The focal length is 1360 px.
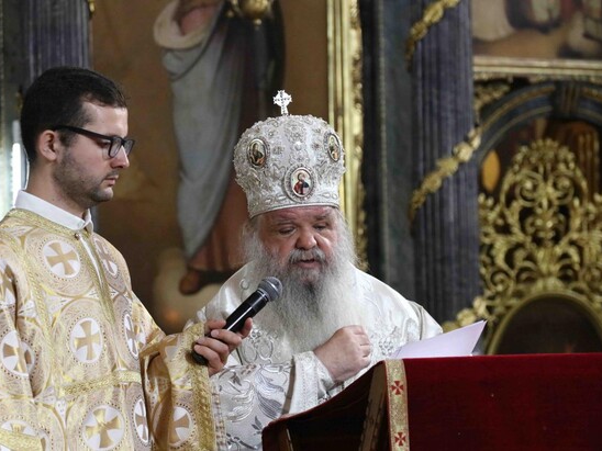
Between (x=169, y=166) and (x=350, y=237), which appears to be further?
(x=169, y=166)

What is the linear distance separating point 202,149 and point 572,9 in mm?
2323

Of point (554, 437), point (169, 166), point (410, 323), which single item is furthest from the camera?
point (169, 166)

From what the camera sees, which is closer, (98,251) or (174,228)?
(98,251)

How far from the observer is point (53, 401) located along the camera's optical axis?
305 centimetres

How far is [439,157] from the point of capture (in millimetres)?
6811

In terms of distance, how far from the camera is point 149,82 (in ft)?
22.2

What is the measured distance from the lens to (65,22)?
6328 millimetres

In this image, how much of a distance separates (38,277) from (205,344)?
458 mm

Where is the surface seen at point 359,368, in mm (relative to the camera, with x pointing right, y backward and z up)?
(165, -3844, -402)

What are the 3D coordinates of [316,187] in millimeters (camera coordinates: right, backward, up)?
(50, -4261, 120)

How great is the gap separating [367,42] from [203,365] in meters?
3.87

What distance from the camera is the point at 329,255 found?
13.5ft

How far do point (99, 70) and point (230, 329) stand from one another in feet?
12.0

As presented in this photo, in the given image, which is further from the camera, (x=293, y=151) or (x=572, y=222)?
(x=572, y=222)

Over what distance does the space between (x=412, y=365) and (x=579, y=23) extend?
5.16m

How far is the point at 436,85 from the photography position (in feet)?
22.5

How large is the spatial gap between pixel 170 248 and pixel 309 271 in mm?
2715

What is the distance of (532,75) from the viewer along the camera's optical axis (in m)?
7.43

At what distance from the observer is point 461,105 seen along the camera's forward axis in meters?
6.88

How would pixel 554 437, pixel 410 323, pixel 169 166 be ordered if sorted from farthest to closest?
pixel 169 166
pixel 410 323
pixel 554 437

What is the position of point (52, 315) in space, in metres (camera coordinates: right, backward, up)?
(-0.57, -3.12, -0.21)

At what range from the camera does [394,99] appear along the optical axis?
693cm
